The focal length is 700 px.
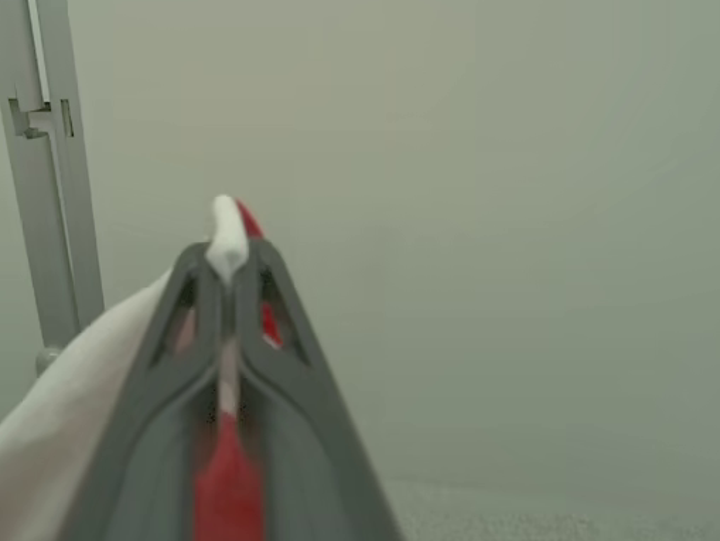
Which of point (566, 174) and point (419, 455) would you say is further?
point (419, 455)

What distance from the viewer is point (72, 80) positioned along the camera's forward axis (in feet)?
1.873

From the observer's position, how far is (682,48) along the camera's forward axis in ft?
1.834

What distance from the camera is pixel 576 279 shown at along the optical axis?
63.6cm

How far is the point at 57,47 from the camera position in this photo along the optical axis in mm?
559

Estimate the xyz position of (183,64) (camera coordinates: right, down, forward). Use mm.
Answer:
(-146, -173, 565)

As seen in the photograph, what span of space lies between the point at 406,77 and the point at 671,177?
217 millimetres

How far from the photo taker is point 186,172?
605 mm

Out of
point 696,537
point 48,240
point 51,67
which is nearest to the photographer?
point 696,537

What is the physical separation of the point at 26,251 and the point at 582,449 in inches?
21.75

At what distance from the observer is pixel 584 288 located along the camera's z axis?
639 mm

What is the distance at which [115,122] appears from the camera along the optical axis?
23.11 inches

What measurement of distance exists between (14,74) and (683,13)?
0.537 m

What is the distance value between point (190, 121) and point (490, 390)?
36.2 centimetres

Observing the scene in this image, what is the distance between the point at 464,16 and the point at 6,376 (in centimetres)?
57.2

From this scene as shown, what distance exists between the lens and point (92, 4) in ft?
1.787

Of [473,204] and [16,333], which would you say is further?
[16,333]

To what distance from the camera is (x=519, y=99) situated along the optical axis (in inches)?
22.65

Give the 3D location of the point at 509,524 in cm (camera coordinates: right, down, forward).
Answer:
(6.9, 12.2, 37.2)

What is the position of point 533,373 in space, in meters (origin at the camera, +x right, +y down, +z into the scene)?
(0.148, 0.089, 0.675)

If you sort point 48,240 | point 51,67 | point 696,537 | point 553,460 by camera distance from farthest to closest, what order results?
point 553,460 → point 48,240 → point 51,67 → point 696,537

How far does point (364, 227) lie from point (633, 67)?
236 millimetres

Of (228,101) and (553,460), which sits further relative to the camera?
(553,460)
